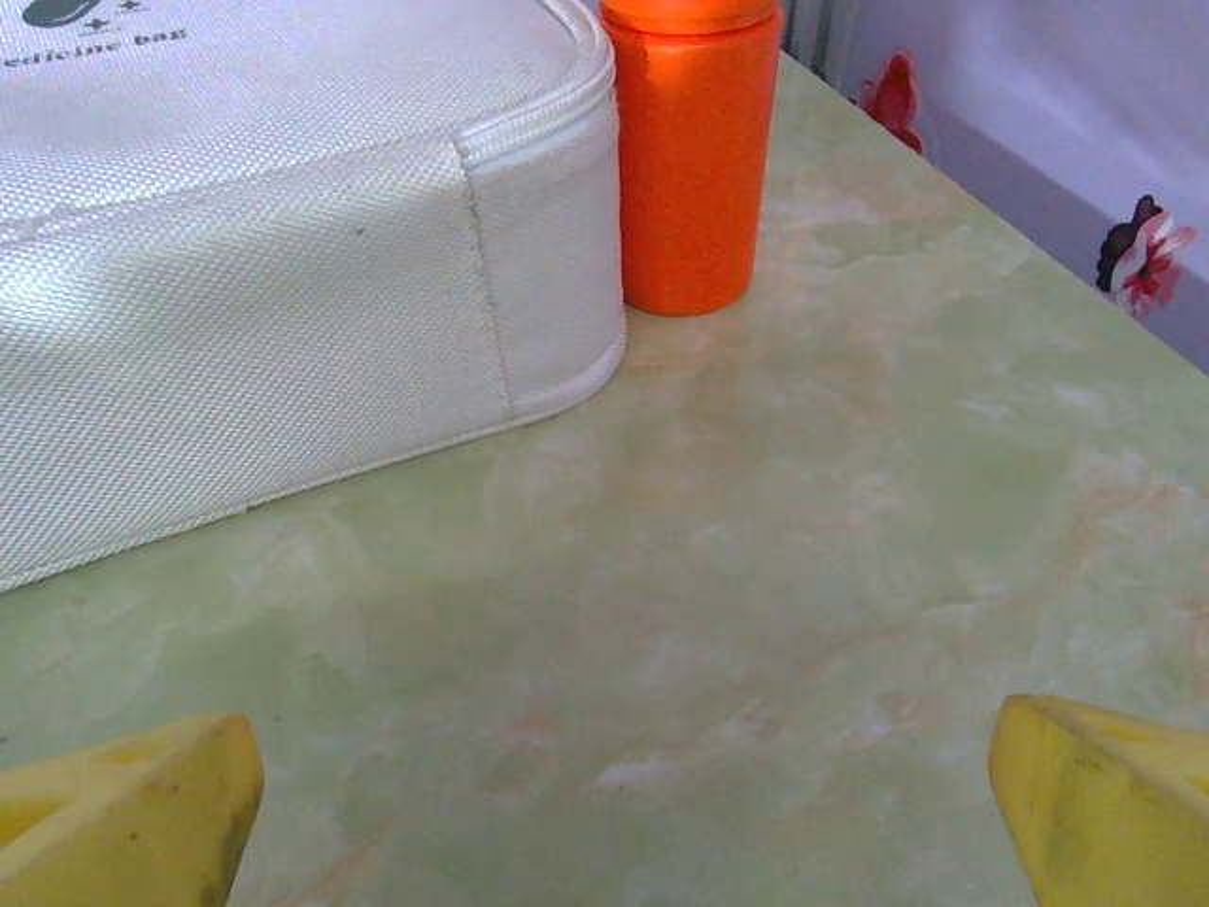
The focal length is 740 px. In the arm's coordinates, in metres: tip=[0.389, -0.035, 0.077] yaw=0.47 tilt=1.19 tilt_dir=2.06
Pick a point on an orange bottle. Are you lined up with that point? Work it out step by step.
Orange bottle: pixel (692, 152)
Where the gripper would land if lowered vertically: (636, 880)
Gap right in the picture ≈ 0.022 m
Gap up in the picture ≈ 0.165 m
Picture right, in the arm's axes = (cos(yaw), sin(yaw)) = (cos(0.47), sin(0.47)) = (0.892, 0.453)
Picture up, in the arm's axes = (-sin(yaw), cos(yaw)) = (-0.453, 0.892)
Move = gap right × picture right + gap up × picture up = 0.022 × (0.892, 0.453) + 0.165 × (-0.453, 0.892) = (-0.055, 0.157) m
Goal = tip + move = (0.389, -0.035) + (-0.055, 0.157) = (0.334, 0.122) m
Distance to move = √((-0.055)² + 0.157²) = 0.166 m
Lined up (within 0.02 m)? 0.166 ≥ 0.02, so no
